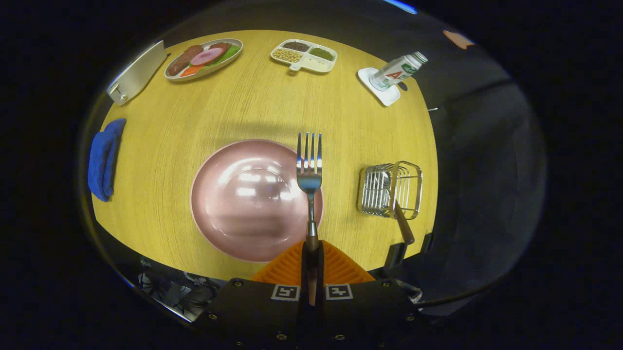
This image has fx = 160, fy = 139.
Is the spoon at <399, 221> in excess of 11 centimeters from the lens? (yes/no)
Yes.
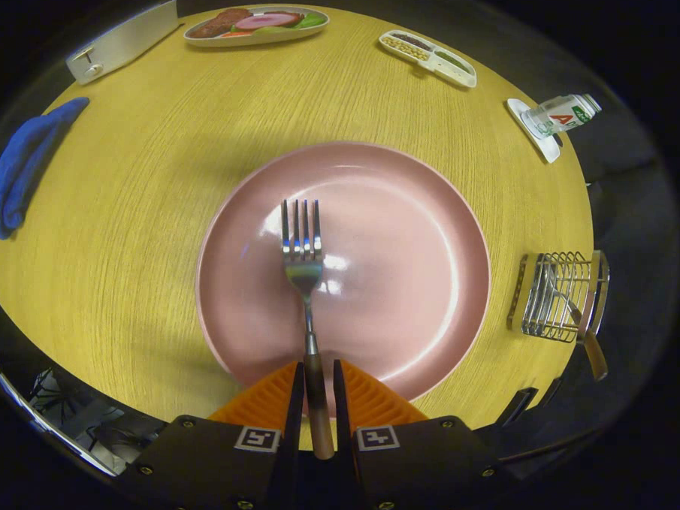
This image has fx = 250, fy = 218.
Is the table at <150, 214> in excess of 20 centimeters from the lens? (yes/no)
No.
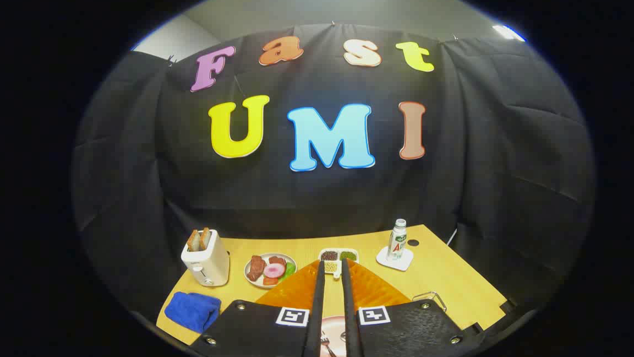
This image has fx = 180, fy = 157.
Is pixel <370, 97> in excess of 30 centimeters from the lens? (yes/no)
Yes.
